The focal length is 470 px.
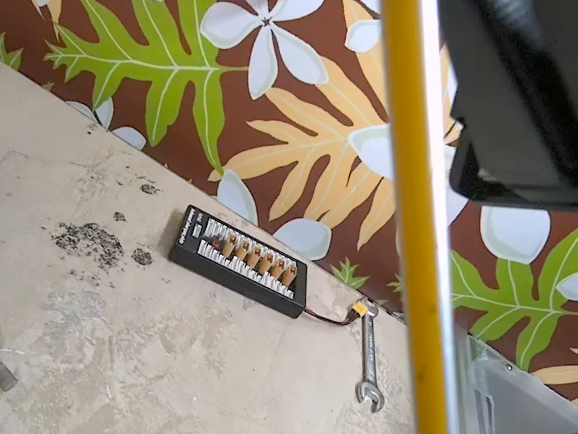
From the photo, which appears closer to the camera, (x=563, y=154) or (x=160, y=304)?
(x=563, y=154)

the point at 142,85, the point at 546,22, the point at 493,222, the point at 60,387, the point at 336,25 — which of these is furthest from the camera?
the point at 142,85

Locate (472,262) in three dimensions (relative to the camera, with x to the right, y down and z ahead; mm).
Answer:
(234, 56, 589)

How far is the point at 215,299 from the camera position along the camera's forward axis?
449 millimetres

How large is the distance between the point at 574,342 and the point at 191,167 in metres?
0.55

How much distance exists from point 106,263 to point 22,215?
7.5 cm

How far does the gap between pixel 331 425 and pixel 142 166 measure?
12.83 inches

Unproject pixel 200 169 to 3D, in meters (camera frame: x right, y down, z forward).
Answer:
(-0.112, -0.053, 0.630)

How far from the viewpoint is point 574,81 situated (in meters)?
0.08

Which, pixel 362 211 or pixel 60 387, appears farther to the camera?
pixel 362 211

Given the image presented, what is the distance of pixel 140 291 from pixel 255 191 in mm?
244

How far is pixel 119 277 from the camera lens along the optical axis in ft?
1.35

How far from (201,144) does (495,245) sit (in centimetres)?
38.1

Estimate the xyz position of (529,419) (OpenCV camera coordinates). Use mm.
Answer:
(307, 242, 563)

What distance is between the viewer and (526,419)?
21.97 inches

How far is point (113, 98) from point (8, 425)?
415mm

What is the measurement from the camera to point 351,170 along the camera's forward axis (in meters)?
0.58

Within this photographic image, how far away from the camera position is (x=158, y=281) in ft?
1.41

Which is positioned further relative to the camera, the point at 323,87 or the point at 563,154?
the point at 323,87

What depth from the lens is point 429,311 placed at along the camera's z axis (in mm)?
62

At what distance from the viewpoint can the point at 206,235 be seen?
1.566 feet

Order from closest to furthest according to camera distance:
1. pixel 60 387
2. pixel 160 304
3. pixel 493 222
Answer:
1. pixel 60 387
2. pixel 160 304
3. pixel 493 222

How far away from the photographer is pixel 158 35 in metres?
0.56
